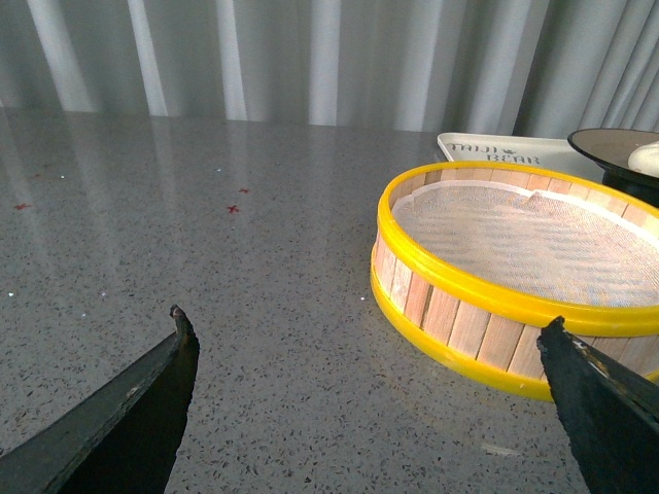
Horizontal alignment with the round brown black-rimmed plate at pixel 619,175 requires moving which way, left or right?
right
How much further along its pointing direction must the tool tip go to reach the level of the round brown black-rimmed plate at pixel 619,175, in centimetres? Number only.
31.2
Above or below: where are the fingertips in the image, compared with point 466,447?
above
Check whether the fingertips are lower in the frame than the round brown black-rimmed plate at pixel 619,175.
yes
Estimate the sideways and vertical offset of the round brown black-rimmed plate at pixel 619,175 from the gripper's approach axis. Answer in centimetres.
28.1 right, 6.6 down
